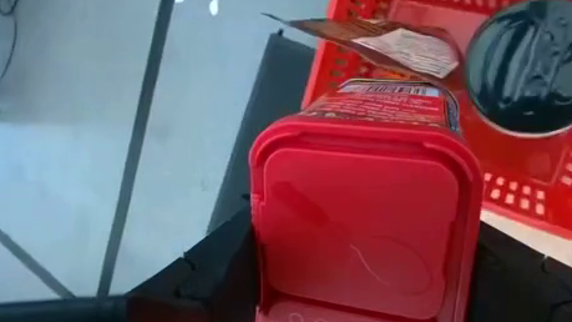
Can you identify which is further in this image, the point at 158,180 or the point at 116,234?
the point at 116,234

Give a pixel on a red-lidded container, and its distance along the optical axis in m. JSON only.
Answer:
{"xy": [367, 239], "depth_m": 0.075}

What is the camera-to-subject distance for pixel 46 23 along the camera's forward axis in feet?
6.32

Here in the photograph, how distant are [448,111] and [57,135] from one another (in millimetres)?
2147

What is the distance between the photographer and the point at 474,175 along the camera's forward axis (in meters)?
0.07

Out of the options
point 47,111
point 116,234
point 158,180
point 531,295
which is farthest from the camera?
point 47,111

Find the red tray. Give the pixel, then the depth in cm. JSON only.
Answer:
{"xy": [516, 161], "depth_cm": 21.7}

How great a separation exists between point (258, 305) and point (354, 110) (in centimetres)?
4.8

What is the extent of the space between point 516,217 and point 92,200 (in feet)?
6.26

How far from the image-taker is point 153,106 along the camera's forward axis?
158.8cm

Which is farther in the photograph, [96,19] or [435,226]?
[96,19]

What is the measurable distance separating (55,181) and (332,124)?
218.7 cm

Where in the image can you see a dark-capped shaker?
(540, 49)

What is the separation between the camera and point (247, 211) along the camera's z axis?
0.10 metres

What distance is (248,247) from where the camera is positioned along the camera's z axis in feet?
0.28

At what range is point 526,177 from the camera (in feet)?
0.70

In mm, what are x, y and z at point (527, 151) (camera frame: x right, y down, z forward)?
(134, -5, 214)

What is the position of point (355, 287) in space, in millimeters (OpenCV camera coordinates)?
(14, 25, 79)

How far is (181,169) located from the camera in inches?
60.43

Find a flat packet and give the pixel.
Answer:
(379, 40)

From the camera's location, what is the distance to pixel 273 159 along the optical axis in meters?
0.08
